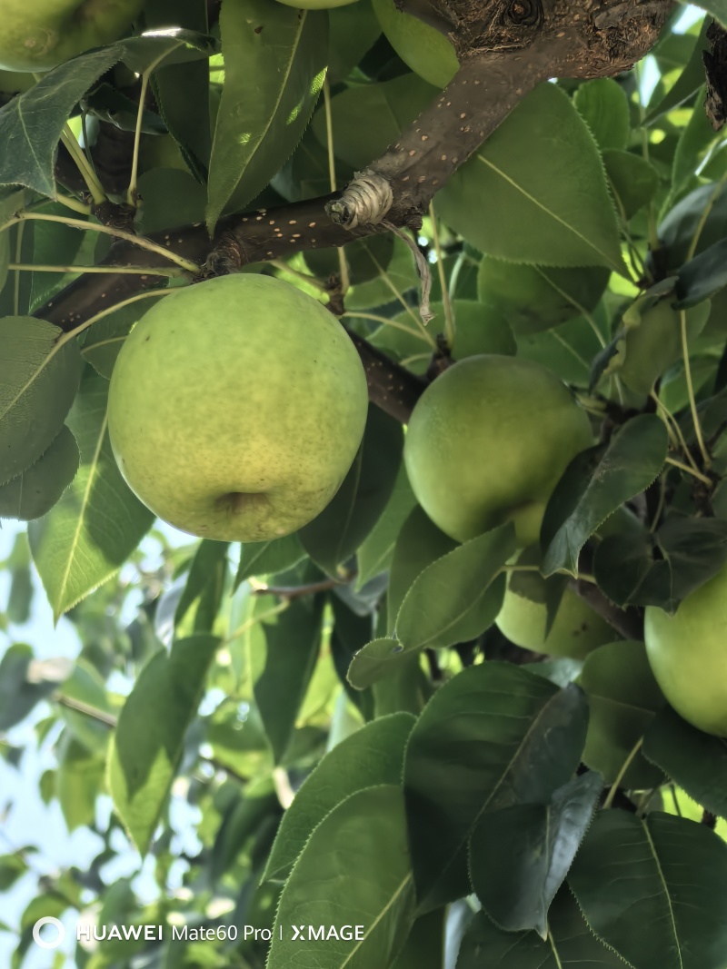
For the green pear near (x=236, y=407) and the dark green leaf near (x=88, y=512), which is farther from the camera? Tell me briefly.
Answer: the dark green leaf
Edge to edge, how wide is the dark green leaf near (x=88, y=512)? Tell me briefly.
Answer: roughly 4.4 centimetres
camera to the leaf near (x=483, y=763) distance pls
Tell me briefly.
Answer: Approximately 48.7 centimetres.
